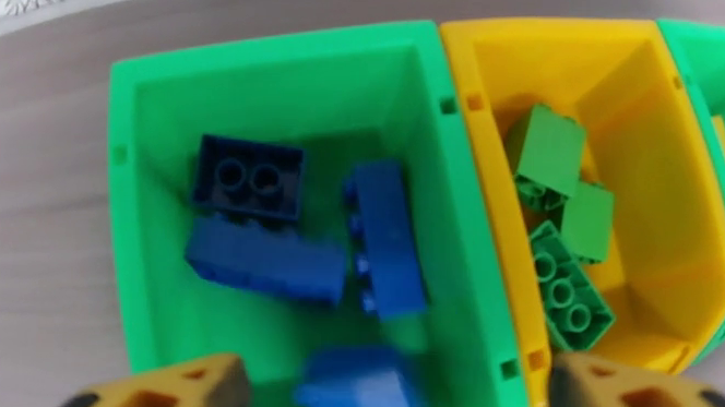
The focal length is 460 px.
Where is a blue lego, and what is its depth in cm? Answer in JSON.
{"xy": [388, 263], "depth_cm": 17.5}
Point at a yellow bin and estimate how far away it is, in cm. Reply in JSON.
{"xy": [669, 282], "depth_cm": 19.2}
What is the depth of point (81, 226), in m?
0.188
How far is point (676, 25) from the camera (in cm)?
19.2
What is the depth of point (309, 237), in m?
0.206
